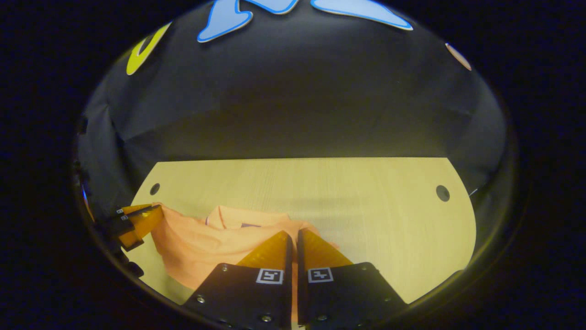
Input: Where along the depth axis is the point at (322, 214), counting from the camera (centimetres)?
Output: 25.4 centimetres
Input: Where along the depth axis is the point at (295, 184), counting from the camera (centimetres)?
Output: 31.7 centimetres
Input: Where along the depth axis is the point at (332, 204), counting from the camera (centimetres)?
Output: 26.7 centimetres
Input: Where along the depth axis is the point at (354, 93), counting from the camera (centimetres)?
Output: 21.1 centimetres
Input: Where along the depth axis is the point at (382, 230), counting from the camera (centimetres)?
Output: 20.5 centimetres
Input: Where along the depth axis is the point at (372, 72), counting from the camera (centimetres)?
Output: 16.7 centimetres
